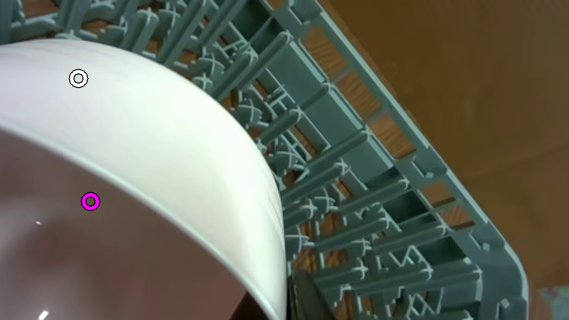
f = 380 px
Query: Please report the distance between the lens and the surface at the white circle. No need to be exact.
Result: 81mm
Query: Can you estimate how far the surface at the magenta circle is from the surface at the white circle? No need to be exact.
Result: 77mm
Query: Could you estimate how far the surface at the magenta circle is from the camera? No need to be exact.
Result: 144mm
